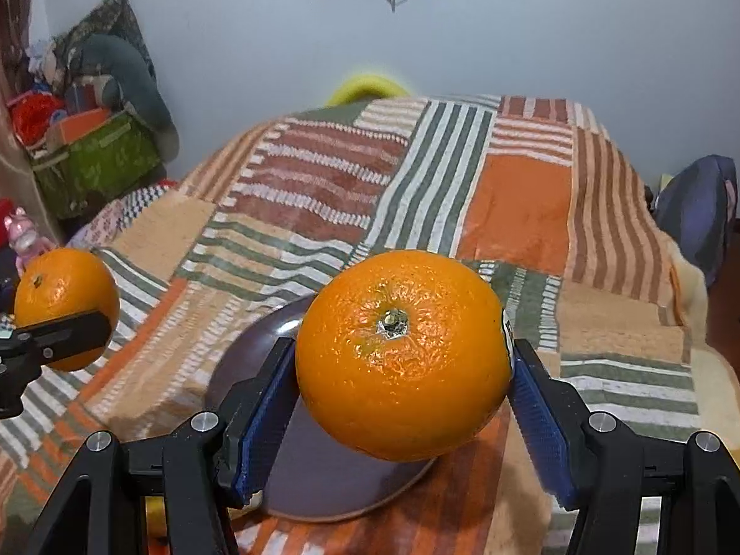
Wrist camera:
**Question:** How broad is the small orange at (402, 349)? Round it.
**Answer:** 6 cm or so.

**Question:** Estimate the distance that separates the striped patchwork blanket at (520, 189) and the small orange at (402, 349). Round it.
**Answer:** About 38 cm.

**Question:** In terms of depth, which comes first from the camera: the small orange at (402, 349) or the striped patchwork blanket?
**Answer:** The nearer one is the small orange.

